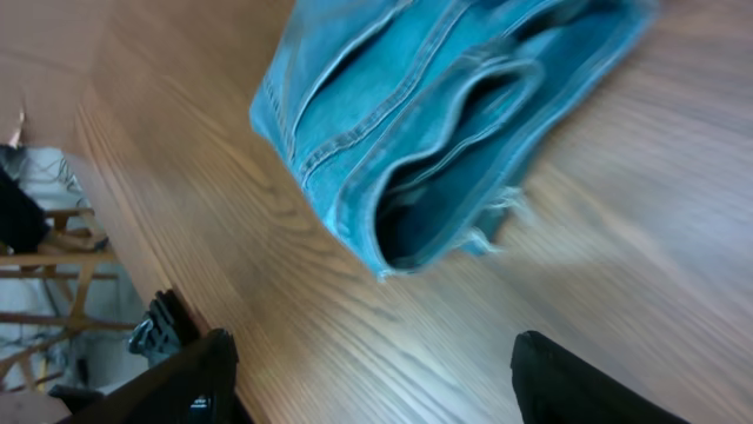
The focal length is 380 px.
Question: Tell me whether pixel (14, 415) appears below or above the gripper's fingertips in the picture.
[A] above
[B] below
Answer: B

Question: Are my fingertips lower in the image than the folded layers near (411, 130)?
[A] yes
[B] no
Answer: A

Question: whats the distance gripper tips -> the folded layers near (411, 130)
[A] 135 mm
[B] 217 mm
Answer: A

